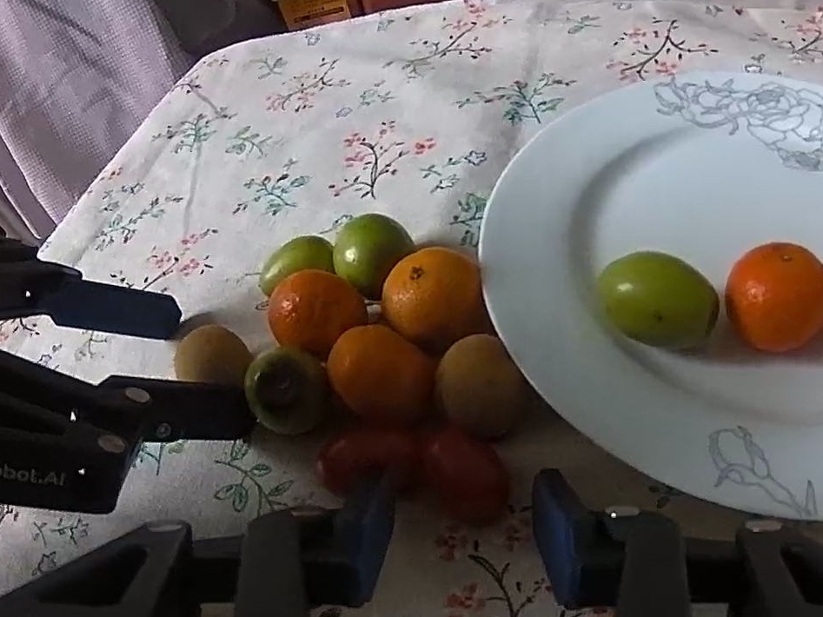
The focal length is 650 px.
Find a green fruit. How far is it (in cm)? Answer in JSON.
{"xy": [653, 297], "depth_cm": 17.4}
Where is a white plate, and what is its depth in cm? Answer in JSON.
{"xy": [702, 168], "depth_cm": 23.6}
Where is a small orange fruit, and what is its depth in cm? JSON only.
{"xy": [779, 301], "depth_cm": 16.4}
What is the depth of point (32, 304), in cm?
20.3
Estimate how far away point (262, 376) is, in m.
0.182
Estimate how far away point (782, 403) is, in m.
0.165
